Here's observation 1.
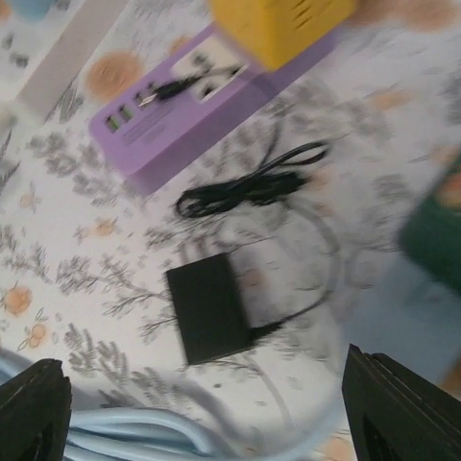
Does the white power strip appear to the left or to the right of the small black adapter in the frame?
left
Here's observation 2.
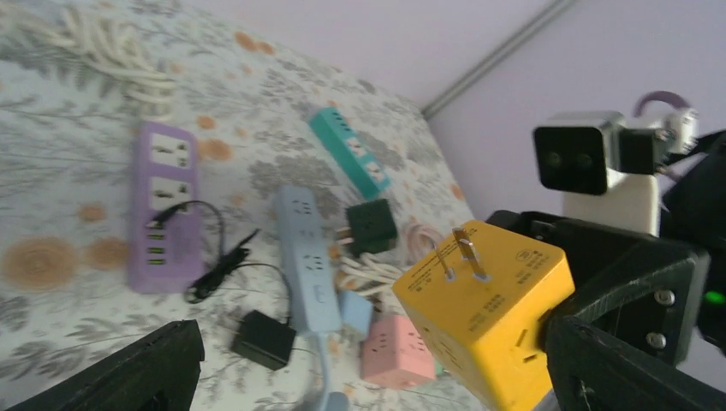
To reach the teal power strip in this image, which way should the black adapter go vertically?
up
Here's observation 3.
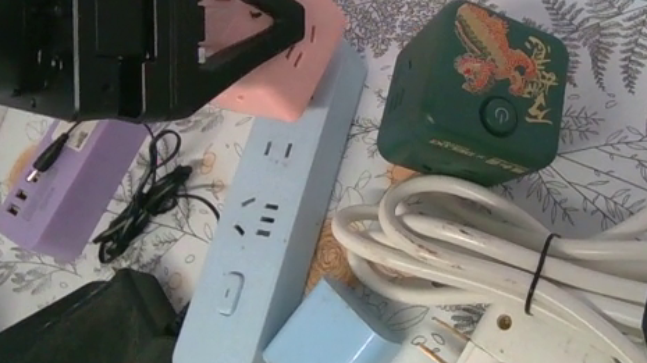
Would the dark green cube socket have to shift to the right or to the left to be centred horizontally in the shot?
left
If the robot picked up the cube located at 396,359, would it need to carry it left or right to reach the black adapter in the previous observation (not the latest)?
left
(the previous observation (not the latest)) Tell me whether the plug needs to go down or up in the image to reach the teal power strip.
up
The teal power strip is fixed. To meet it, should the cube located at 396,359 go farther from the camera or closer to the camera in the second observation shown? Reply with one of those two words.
farther
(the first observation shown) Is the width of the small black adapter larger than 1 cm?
yes
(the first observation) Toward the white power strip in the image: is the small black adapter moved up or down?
up
